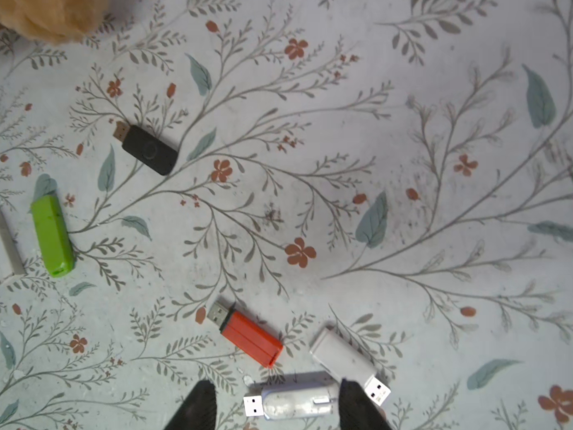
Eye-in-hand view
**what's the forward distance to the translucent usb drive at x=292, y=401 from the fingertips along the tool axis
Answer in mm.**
Approx. 48 mm

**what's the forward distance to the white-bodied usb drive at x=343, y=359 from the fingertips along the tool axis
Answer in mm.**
Approx. 56 mm

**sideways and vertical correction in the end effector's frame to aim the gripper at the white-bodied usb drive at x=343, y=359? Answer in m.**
0.038 m to the right, then 0.045 m down

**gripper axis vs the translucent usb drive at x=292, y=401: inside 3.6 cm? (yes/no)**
No

